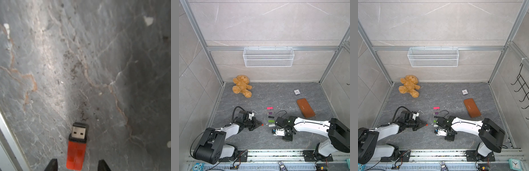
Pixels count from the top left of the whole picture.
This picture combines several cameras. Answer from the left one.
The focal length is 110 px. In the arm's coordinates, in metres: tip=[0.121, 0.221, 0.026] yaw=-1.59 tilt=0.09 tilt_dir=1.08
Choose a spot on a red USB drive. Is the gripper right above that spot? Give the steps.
Red USB drive: pixel (77, 151)
Spot straight below the gripper: (81, 150)
Error right in the image: about -0.005 m
Error up in the image: about -0.002 m
Image right, in the arm's axes = (cos(yaw), sin(yaw)) = (cos(-1.59), sin(-1.59)) = (-0.019, -1.000)
Image up, in the arm's axes = (-sin(yaw), cos(yaw)) = (1.000, -0.019)
Move = error right * image right + error up * image up = -0.005 * (-0.019, -1.000) + (-0.002) * (1.000, -0.019) = (-0.002, 0.005) m
Goal = tip + move = (0.121, 0.221) + (-0.002, 0.005) = (0.119, 0.226) m
Length of the move = sqrt((-0.002)^2 + 0.005^2) = 0.005 m
Lined up (within 0.02 m)? 0.005 < 0.02, so yes
